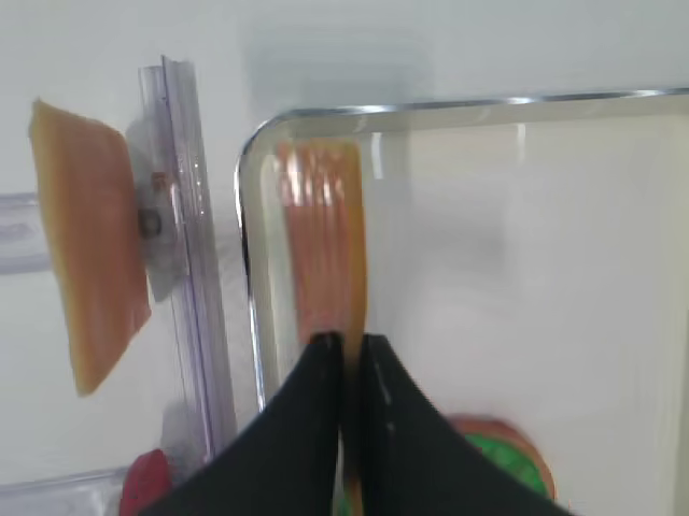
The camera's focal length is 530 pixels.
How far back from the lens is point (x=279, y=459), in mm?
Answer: It's about 70 mm away.
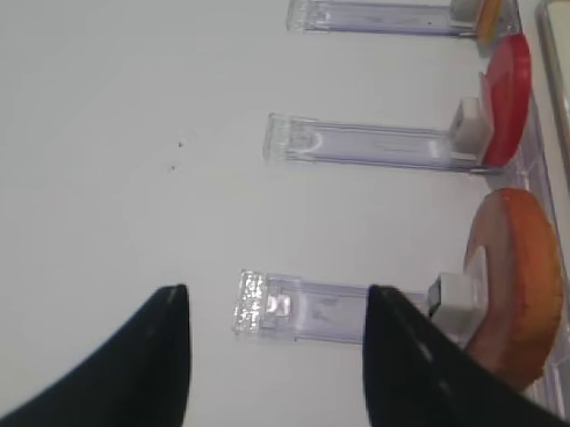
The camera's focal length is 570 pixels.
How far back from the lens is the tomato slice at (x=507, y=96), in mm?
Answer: It's about 336 mm away.
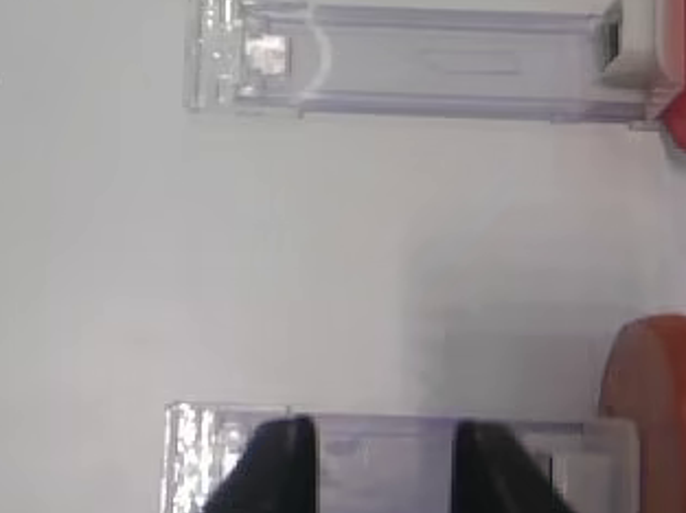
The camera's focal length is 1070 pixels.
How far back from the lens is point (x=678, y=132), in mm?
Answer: It's about 311 mm away.
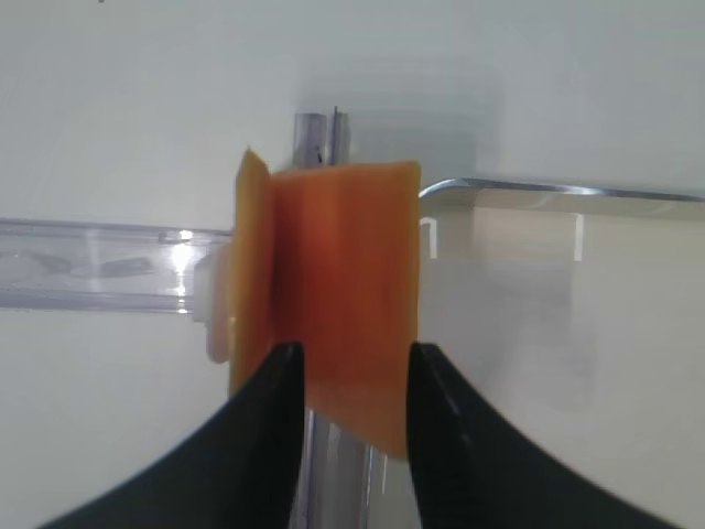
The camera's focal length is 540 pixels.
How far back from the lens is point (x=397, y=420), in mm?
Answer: It's about 149 mm away.
